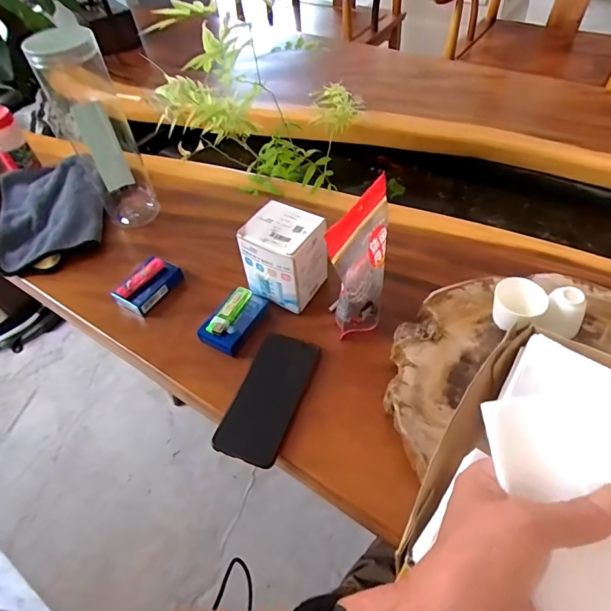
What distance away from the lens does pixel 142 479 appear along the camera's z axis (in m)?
1.19

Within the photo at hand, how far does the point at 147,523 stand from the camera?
114.3 cm

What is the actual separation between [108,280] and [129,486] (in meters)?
0.68

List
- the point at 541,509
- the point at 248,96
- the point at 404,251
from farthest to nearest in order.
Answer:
the point at 248,96
the point at 404,251
the point at 541,509

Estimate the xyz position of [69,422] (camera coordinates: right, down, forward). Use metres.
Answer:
(-0.725, 0.359, 1.342)

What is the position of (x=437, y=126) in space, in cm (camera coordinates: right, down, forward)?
(26.8, -36.4, 88.9)

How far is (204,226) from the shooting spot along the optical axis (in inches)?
35.43

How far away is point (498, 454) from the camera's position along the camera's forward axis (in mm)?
266

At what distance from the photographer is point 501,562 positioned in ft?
0.72

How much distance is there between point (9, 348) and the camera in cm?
152.4

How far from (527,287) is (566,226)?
44.7cm

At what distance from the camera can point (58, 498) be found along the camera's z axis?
1165 millimetres

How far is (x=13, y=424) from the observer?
1.31 metres

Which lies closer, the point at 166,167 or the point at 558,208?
the point at 166,167

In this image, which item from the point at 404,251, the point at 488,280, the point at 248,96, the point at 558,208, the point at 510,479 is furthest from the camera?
the point at 558,208

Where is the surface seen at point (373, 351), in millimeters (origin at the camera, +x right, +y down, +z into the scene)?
(88, 60, 570)

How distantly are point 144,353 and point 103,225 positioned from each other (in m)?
0.30

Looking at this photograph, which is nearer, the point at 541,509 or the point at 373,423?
the point at 541,509

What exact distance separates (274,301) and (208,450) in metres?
0.83

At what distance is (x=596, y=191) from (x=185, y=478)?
118.6cm

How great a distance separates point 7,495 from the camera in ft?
4.26

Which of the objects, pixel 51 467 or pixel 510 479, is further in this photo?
pixel 51 467

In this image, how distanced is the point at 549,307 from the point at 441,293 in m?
0.12
